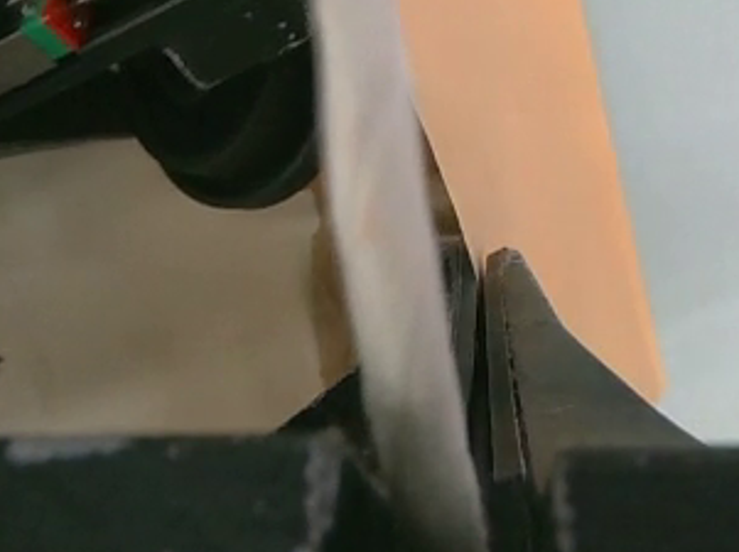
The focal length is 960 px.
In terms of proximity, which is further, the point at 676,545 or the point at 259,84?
the point at 259,84

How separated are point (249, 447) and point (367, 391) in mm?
55

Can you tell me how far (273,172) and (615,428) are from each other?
18.0 cm

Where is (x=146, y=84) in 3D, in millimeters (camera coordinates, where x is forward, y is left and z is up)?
(259, 59, 51)

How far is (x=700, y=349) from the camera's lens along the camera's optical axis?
0.445 m

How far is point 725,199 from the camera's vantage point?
445 mm

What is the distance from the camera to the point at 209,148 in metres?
0.249

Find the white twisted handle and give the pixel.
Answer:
[352, 6]

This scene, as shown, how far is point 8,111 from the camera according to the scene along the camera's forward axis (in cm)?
15.4

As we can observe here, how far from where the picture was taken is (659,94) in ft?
1.447

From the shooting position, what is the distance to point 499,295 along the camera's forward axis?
121 millimetres

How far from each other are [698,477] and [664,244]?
0.429 m

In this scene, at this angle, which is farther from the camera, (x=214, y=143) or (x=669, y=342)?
(x=669, y=342)

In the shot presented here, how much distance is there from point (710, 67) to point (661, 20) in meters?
0.033

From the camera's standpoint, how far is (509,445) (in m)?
0.079

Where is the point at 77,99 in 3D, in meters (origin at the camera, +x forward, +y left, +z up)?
(0.264, 0.078, 0.048)

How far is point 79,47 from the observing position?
143 millimetres

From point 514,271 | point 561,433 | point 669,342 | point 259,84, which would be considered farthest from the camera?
point 669,342
